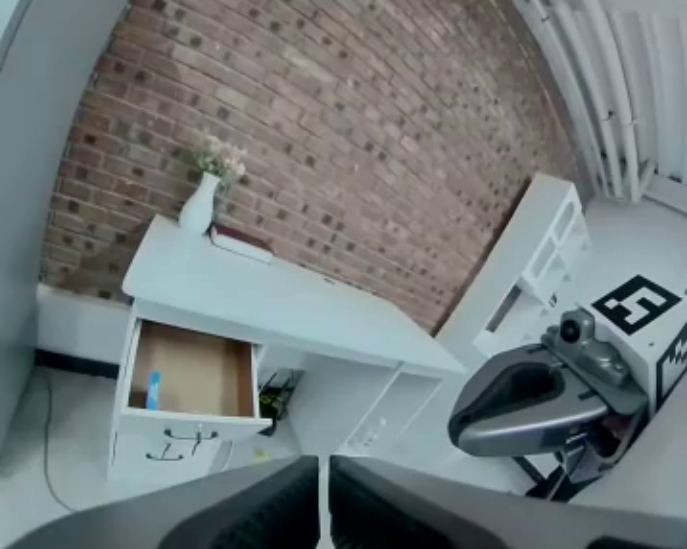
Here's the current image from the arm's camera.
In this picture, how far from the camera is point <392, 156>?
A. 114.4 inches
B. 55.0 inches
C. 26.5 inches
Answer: B. 55.0 inches
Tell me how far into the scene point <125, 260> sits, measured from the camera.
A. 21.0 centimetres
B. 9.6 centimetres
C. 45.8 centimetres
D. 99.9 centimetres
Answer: D. 99.9 centimetres
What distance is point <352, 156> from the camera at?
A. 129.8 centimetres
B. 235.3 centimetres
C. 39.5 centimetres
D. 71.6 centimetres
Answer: A. 129.8 centimetres
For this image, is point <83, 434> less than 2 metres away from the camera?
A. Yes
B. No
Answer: A. Yes
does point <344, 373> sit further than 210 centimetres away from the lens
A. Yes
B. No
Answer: B. No
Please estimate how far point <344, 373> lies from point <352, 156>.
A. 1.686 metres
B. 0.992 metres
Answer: B. 0.992 metres
